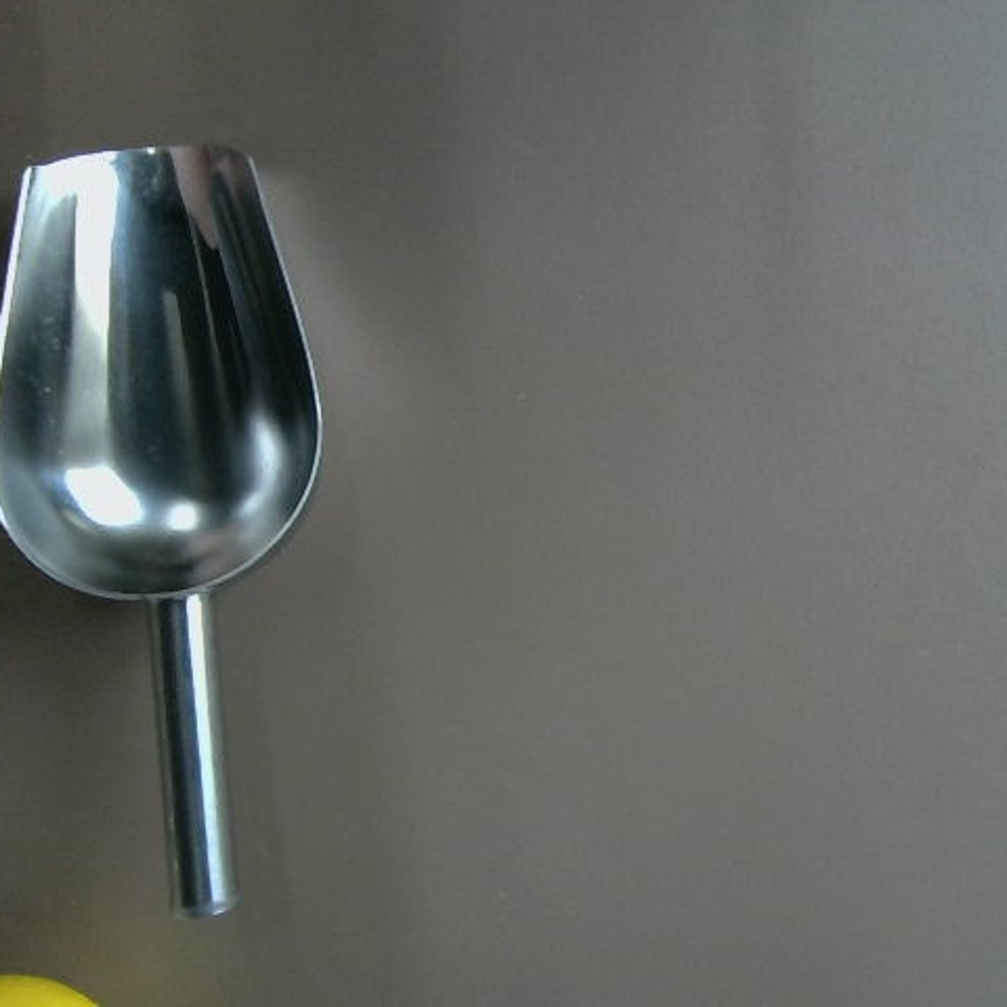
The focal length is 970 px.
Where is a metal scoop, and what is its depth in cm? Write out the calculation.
Location: (152, 399)
Edges: (7, 531), (290, 531)
Size in the image = 290 - 7 = 283 px
Actual size ≈ 8.1 cm
Distance from the camera = focal length × actual size / size in the image = 970 × 8.1 / 283 = 27.8 cm
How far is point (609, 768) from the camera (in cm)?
35.1
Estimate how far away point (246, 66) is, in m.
0.321
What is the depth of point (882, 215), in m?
0.344
